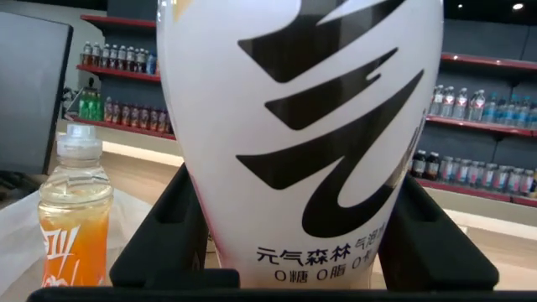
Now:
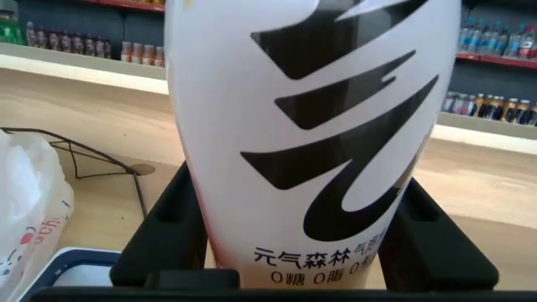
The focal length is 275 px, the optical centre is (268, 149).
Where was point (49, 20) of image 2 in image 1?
[124, 95]
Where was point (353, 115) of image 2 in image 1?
moved
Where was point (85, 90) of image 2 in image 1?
hidden
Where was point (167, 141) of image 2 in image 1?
hidden
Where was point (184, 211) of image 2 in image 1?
on the gripper
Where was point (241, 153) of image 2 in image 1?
moved
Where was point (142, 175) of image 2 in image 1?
hidden
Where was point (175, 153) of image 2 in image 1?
hidden
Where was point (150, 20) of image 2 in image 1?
hidden
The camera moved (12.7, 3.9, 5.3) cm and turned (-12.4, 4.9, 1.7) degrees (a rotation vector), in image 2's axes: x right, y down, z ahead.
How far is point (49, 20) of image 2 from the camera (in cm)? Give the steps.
In image 1: (124, 95)
Lens distortion: small
Without the rotation = (124, 95) rotated by (12.4, -4.9, -1.7) degrees = (78, 30)
Shift in x = 78 − 49 = 29 px
Pixels from centre = 78 − 268 = -190 px
Depth = (focal length × move right − pixels from centre × move ahead) ÷ shift = (275 × 12.7 − (-190) × 5.3) ÷ 29 = (3492.5 − (-1007)) ÷ 29 = 4499.5 ÷ 29 = 155.2 cm
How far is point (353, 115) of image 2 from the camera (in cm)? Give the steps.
In image 1: it moved, so can't triangulate
Depth by eye ≈ 5.3 cm
